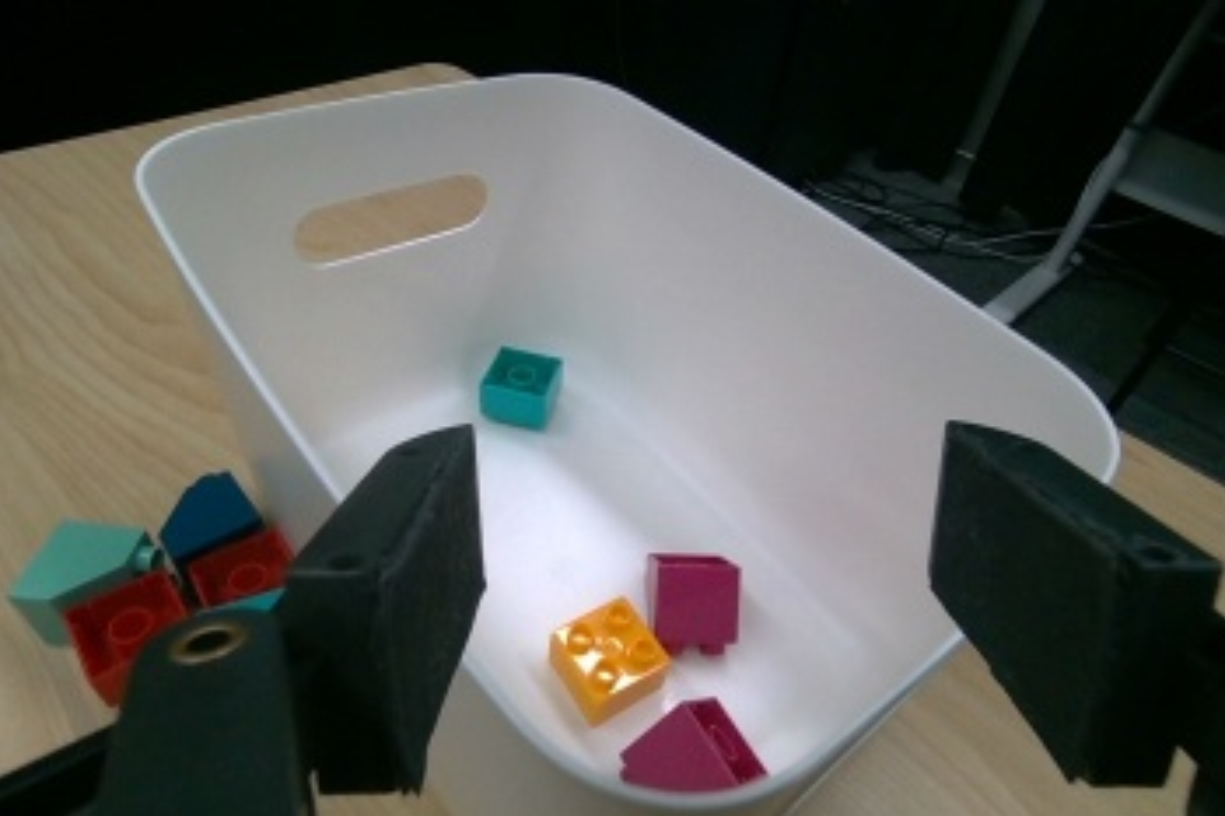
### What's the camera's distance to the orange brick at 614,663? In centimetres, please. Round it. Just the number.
26

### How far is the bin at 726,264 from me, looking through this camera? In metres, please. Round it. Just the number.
0.30

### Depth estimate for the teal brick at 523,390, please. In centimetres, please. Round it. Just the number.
35

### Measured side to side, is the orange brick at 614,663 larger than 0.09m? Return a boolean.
False

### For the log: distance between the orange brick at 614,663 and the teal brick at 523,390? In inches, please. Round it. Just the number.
5

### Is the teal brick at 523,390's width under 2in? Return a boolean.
True

